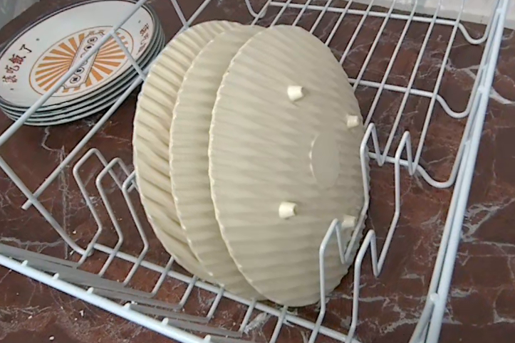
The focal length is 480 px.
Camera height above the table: 34 centimetres.
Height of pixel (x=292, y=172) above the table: 11 centimetres.
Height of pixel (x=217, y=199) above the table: 13 centimetres.
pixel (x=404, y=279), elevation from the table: 0 centimetres.
